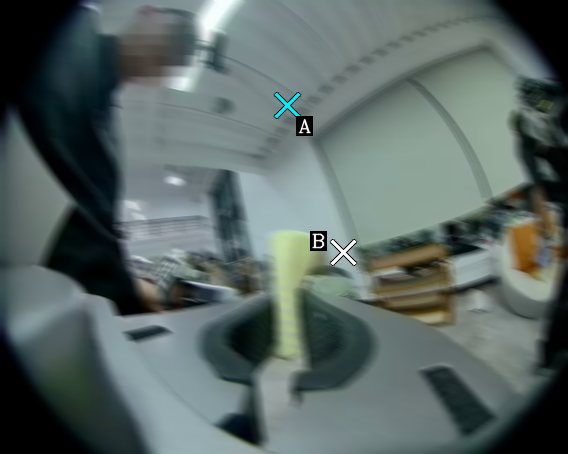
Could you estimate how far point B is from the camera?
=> Approximately 1.61 metres
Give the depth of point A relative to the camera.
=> Approximately 1.51 metres
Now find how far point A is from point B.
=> Approximately 2.15 metres
